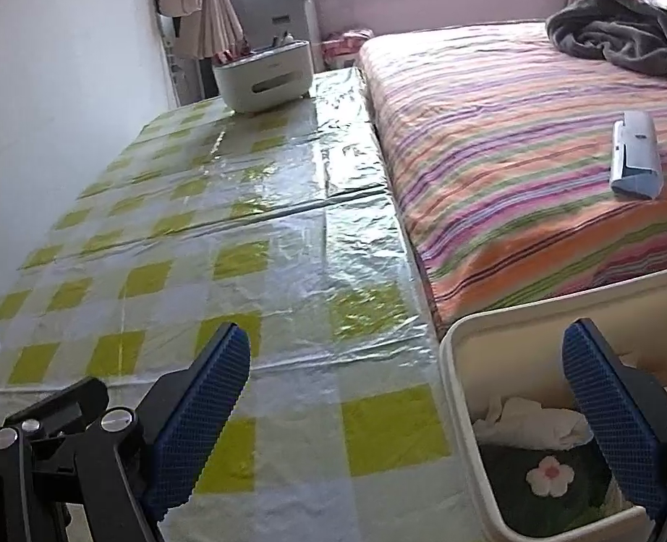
Measured in 3D, the distance from the crumpled white paper at pixel x=529, y=422 to the spot at pixel x=433, y=476 is 124 mm.
Measured in 3D, the distance from the spot at pixel x=137, y=351 to the spot at pixel x=87, y=280 is 181 mm.
Measured in 3D, the distance from the spot at pixel x=289, y=348 to the spot at pixel x=434, y=128 is 426 mm.
Measured in 3D, the distance from the spot at pixel x=219, y=378 to the spot at pixel x=419, y=472 is 159 mm.
The camera sees the spot at pixel x=433, y=476 at a depth of 216 mm.
